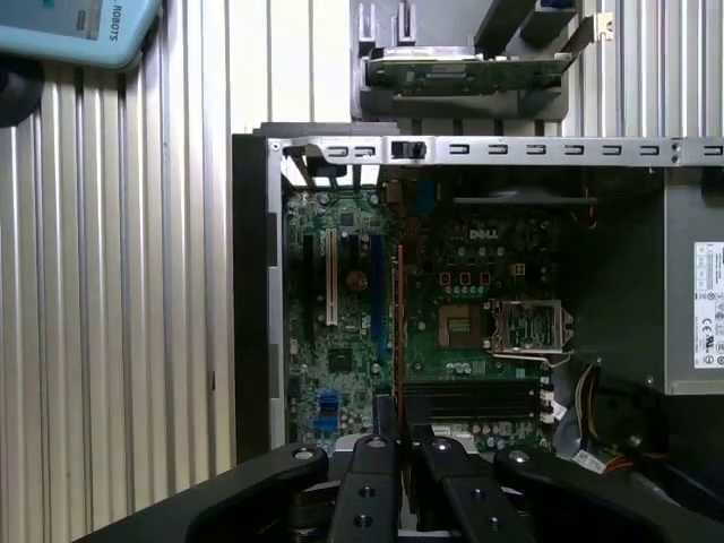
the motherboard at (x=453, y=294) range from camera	41.1cm
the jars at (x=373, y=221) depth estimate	not in this picture
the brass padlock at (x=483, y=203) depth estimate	brass padlock not visible
